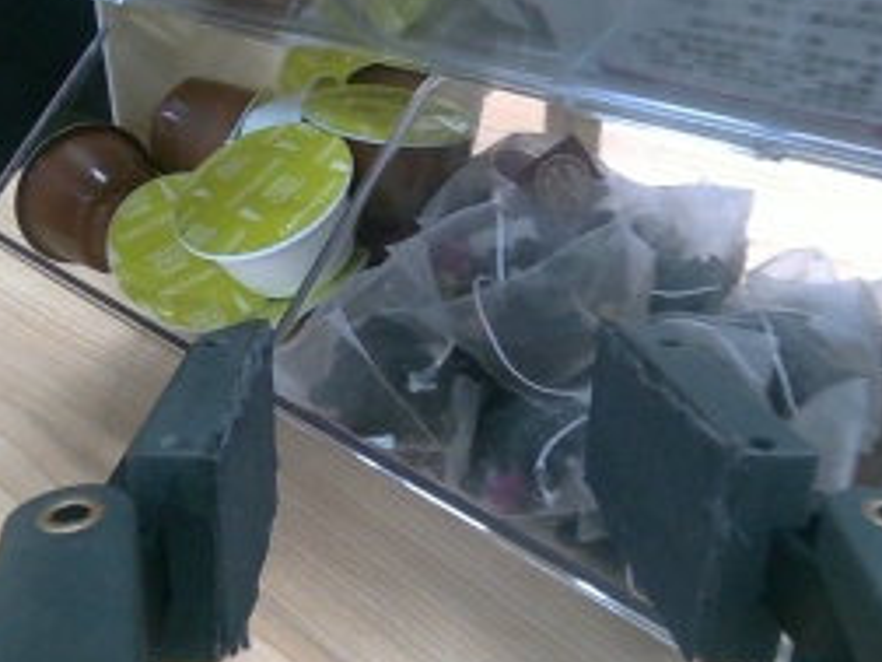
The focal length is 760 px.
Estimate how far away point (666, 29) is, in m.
0.129
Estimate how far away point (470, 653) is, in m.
0.207
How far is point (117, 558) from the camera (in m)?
0.063
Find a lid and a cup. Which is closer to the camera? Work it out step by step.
Lid: pixel (271, 183), depth ≈ 21.0 cm
Cup: pixel (197, 113), depth ≈ 26.3 cm
Depths: 21.0 < 26.3
Closer to the camera: lid
